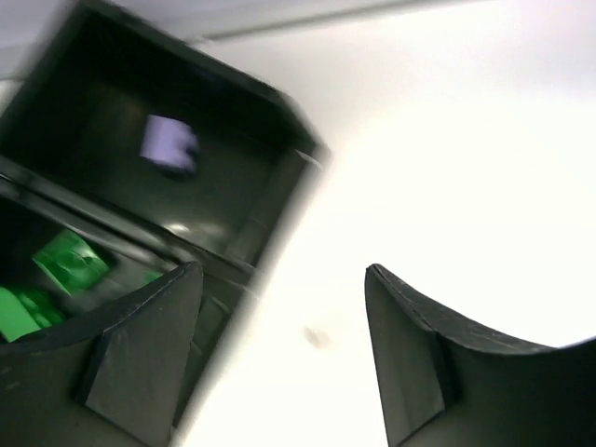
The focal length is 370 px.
How much distance separates the camera from the spot at pixel (463, 156)?
[1] 0.092 m
[2] 0.140 m
[3] 0.211 m
[4] 0.319 m
[4] 0.319 m
How far apart are the spot at pixel (24, 156) and the spot at pixel (132, 167) in real space, point to point?
[1] 0.069 m
[2] 0.043 m
[1] 0.069 m
From the camera, how far is the spot at pixel (132, 167)?
[1] 0.278 m
[2] 0.536 m
[3] 1.032 m
[1] 0.278 m
